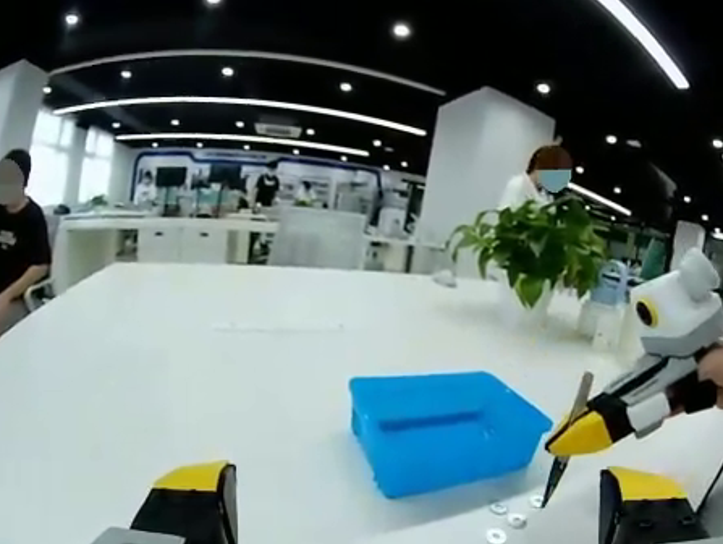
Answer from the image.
<question>Looking at this photo, would you say pixel (607, 323) is nearer to the camera than pixel (665, 264)? Yes or no?</question>
<answer>yes</answer>
<question>Tell me the distance from the viewpoint to pixel (274, 473).</question>
<answer>245 millimetres</answer>
<question>I need to know: is pixel (550, 441) nearer the camera than pixel (266, 433) is? Yes or no?</question>
<answer>yes</answer>
